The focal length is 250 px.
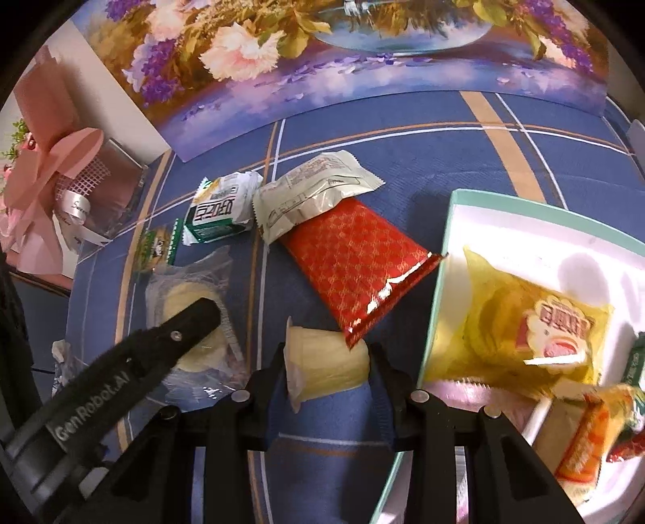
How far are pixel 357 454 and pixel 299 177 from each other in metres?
0.183

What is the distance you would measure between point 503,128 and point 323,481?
0.306 meters

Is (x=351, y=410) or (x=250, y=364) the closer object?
(x=351, y=410)

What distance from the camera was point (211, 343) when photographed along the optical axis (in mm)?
134

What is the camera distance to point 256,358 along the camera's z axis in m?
0.159

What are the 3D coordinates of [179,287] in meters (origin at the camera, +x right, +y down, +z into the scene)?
(-0.094, 0.002, 0.137)

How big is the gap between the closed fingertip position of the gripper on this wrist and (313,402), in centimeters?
3.8

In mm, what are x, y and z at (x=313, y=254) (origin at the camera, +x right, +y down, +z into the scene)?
(-8, -17, 145)

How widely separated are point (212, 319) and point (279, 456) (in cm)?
10.2

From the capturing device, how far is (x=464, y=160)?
148 mm

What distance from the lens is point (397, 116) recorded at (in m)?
0.179

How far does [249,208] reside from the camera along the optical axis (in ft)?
0.582

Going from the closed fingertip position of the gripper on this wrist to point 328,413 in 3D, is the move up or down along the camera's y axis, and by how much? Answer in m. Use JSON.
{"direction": "down", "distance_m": 0.041}

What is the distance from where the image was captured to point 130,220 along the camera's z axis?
0.295 m

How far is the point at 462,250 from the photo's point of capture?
10.9 centimetres

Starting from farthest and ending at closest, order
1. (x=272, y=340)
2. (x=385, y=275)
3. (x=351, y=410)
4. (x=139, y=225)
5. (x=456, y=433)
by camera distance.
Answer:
(x=139, y=225)
(x=272, y=340)
(x=351, y=410)
(x=385, y=275)
(x=456, y=433)

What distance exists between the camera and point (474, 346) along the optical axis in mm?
92

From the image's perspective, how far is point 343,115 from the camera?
0.651 feet

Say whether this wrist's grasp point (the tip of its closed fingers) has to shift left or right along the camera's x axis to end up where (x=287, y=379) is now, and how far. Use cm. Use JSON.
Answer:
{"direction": "left", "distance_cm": 1.8}

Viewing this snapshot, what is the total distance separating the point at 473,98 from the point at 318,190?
0.194m

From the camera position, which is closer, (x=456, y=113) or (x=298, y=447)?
(x=298, y=447)

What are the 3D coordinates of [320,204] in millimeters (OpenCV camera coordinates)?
(-4, -49, 148)

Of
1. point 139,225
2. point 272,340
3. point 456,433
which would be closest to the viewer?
point 456,433

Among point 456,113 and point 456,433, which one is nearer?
point 456,433

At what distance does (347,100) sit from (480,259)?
20.9 centimetres

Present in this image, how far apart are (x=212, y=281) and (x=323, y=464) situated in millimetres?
136

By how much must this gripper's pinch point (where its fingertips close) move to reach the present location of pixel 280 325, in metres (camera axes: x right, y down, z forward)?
(-0.031, -0.009, 0.031)
